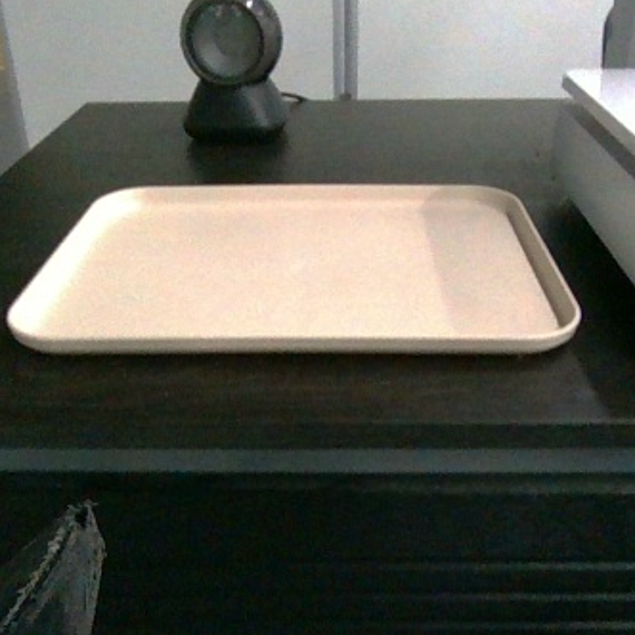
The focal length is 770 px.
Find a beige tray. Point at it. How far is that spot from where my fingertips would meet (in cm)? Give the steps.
Where the fingertips would meet: pixel (404, 519), depth ≈ 10.0 cm
Beige tray: pixel (291, 268), depth ≈ 47.7 cm
Ahead = object depth − fingertip depth = 47.7 − 10.0 = 37.7 cm
Right of the fingertips ≈ -3.7 cm
Down from the fingertips ≈ -7.0 cm
Total distance = √(ahead² + right² + down²) = √(37.7² + (-3.7)² + (-7.0)²) = 38.5 cm
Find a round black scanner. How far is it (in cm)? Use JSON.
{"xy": [234, 60], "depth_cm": 68.9}
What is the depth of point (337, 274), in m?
0.469
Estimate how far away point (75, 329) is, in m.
0.412
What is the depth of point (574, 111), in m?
0.522
